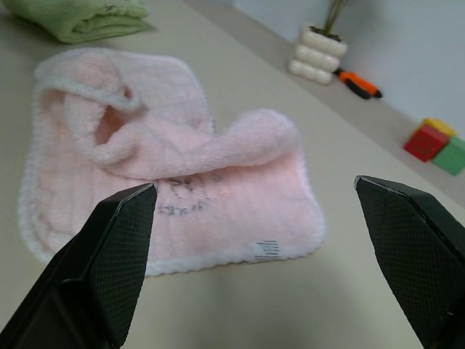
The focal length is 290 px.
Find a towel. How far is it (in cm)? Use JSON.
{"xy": [166, 182], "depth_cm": 22.7}
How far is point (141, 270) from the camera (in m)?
0.084
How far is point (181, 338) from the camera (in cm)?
15.4
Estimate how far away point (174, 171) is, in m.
0.216
